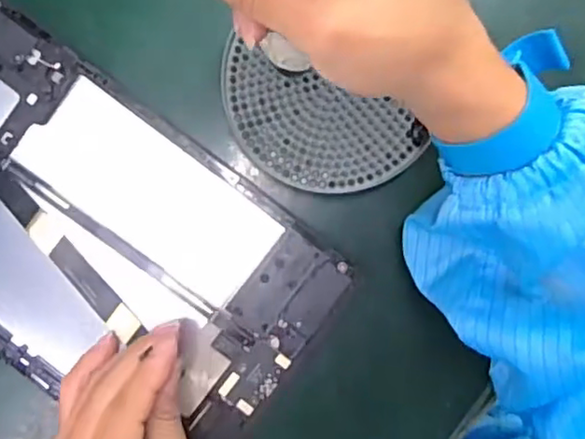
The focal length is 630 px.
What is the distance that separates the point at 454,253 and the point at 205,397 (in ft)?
0.480

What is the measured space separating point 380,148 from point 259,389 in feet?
0.463

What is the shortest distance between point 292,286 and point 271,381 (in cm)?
5.0

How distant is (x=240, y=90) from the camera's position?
33.8cm

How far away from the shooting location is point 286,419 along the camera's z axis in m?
0.354

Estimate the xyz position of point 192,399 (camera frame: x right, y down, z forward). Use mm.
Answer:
(-53, 94, 321)

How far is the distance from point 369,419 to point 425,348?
0.051 m

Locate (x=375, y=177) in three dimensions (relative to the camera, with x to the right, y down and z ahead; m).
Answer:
(0.043, -0.022, 0.344)

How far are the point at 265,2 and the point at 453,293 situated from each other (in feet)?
0.571

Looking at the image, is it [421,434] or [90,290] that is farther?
[421,434]

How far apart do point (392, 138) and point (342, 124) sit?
1.05 inches

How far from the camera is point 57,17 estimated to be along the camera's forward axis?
35.1 cm

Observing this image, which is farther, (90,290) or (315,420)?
(315,420)

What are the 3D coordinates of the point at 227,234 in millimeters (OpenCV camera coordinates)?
(-46, 11, 429)

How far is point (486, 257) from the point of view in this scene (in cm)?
32.1

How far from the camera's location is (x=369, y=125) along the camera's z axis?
344 mm

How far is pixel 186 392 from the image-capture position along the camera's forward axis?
1.055ft

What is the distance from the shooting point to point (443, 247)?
1.073 feet

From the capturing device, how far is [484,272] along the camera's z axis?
1.039ft

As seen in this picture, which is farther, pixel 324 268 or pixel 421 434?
pixel 421 434

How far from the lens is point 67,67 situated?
12.27 inches
